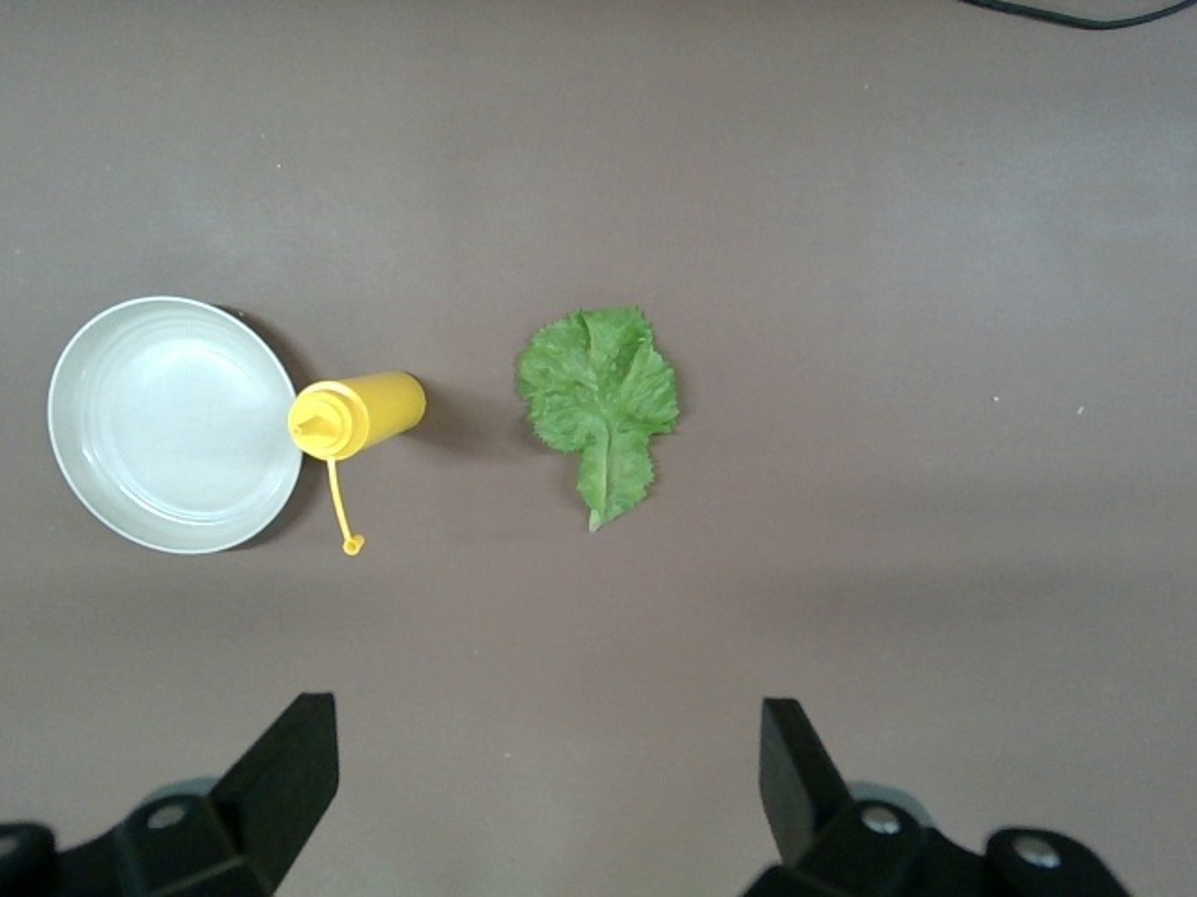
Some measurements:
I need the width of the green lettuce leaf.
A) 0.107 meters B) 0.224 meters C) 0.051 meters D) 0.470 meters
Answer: A
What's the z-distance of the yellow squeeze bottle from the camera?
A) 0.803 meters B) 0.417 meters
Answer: B
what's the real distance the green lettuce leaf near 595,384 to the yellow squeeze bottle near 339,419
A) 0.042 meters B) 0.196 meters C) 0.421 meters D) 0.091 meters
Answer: B
